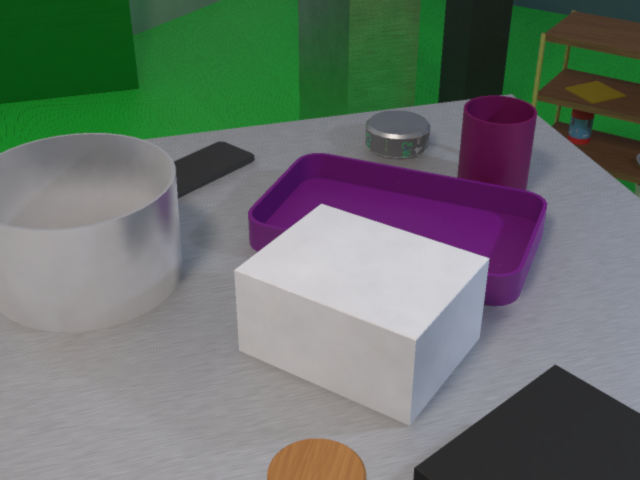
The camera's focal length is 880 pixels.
what depth is the can near (397, 134) at
Answer in millimeters. No need to be exact. Just the number.
Answer: 1125
Are the camera and the phone near (209, 166) separated by more than 500 mm? Return a boolean.
Answer: true
Relative to the camera, is the mug near (495, 142) farther off than the box near (361, 309)? Return a boolean.
Answer: true
Camera-to-point at (441, 140) range (millimeters)? No need to be exact. Just the number.
Answer: 1191
